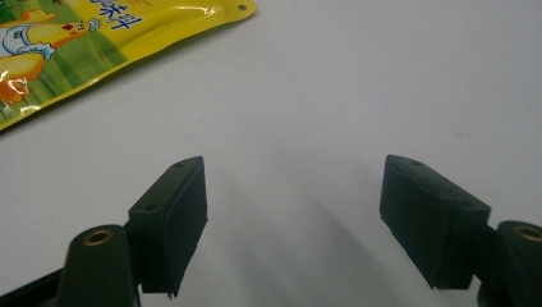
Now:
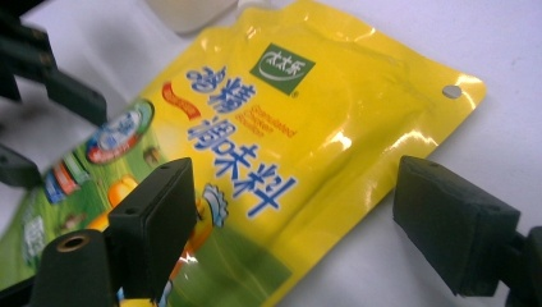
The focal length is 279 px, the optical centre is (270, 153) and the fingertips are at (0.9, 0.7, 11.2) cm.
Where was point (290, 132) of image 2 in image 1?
[150, 4]
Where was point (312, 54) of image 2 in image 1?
out of view
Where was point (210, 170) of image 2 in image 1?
[96, 12]
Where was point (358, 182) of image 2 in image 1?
[178, 31]
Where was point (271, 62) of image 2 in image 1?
out of view
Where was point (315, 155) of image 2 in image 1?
[157, 13]
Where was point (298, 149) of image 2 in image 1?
[150, 10]
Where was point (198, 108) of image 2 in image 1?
out of view
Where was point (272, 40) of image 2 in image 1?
out of view
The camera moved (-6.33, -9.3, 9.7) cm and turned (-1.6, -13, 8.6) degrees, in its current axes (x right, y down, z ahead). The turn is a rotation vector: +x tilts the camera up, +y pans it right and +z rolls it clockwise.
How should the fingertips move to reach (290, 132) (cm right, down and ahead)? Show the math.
Same point in image 1: (150, 4)
Lens distortion: small
Corrected for the turn = (150, 4) rotated by (1.6, 13, -8.6) degrees = (198, 19)
Parallax in y = 19 - 132 = -113 px
Pixels from centre = 19 - 153 = -134 px
Depth = (focal length · move down - pixels from centre · move ahead) / parallax = (279 · (-9.3) - (-134) · 9.7) / (-113) = (-2594.7 - (-1299.8)) / (-113) = -1294.9 / (-113) = 11.5 cm
Right of the camera = (x - centre x) · depth / focal length = (290 - 270) · 11.5 / 279 = 0.8 cm
Down from the camera = (y - centre y) · depth / focal length = (132 - 153) · 11.5 / 279 = -0.9 cm
From the fingertips = (right, down, depth) - fingertips = (0.8, -0.9, 11.5) - (0.9, 0.7, 11.2) = (-0.1, -1.6, 0.3) cm
Between the fingers? maybe
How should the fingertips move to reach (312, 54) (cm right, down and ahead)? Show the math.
Same point in image 1: out of view, so can't triangulate
Depth ≈ 13.1 cm
Right of the camera = (x - centre x) · depth / focal length = (312 - 270) · 13.1 / 279 = 2.0 cm
Down from the camera = (y - centre y) · depth / focal length = (54 - 153) · 13.1 / 279 = -4.6 cm
From the fingertips = (right, down, depth) - fingertips = (2.0, -4.6, 13.1) - (0.9, 0.7, 11.2) = (1.1, -5.3, 1.9) cm
Between the fingers? no
